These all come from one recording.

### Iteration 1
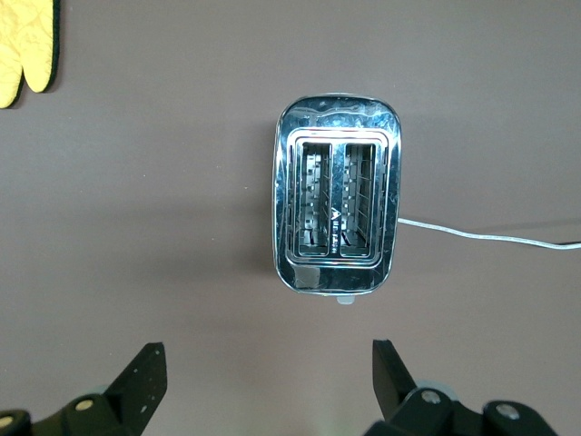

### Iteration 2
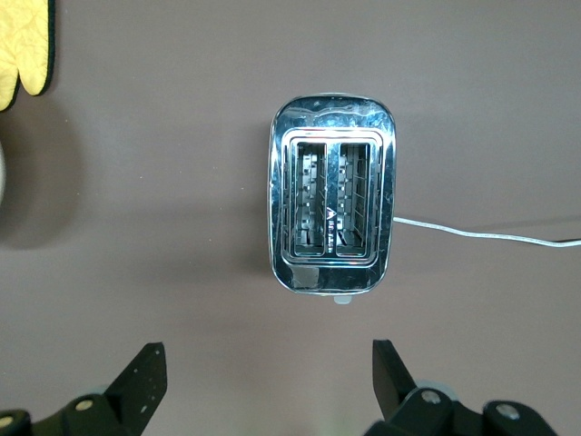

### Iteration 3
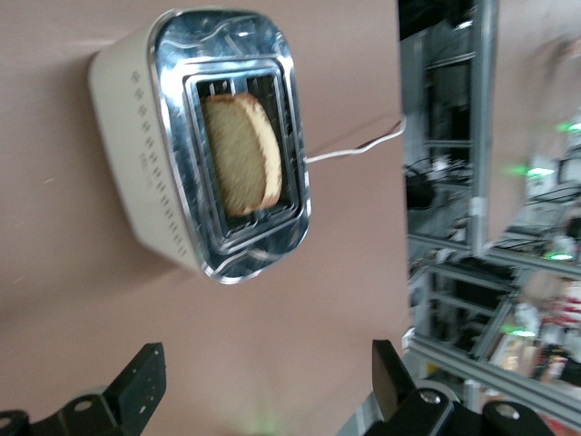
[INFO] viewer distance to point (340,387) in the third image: 85.7 centimeters
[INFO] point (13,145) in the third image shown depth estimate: 34.9 centimeters
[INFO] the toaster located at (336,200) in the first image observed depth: 43.0 centimeters
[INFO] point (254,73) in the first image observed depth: 58.1 centimeters
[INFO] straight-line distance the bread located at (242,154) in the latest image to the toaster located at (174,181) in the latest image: 6.1 centimeters
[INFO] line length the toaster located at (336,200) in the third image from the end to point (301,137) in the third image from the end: 8.7 centimeters
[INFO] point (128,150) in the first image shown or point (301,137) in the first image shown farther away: point (128,150) in the first image shown
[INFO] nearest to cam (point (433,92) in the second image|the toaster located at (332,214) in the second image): the toaster located at (332,214) in the second image
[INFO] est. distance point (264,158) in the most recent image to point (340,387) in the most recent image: 74.7 centimeters
